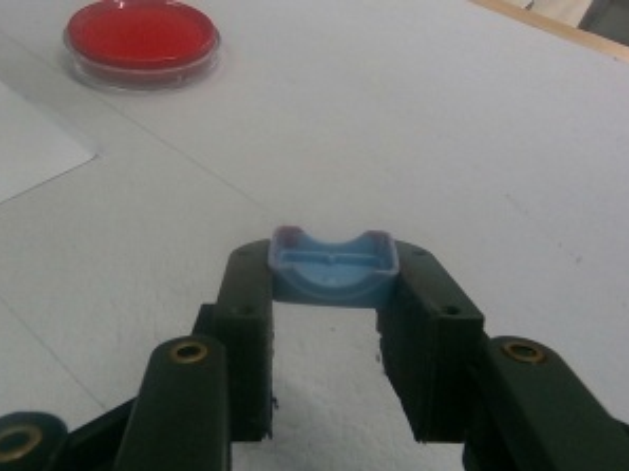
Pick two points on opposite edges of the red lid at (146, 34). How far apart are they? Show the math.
Actual span ~ 7.4 cm
Edges: (68, 34), (216, 34)
Span in the image = 216 - 68 = 148 px
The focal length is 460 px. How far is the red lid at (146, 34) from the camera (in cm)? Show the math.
Depth = focal length * actual span / span in the image = 460 * 7.4 / 148 = 23.0 cm
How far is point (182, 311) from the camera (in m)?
0.149
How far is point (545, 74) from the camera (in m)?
0.299
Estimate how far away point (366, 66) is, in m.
0.274
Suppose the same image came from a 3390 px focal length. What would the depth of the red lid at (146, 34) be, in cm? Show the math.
Depth = focal length * actual span / span in the image = 3390 * 7.4 / 148 = 169.5 cm
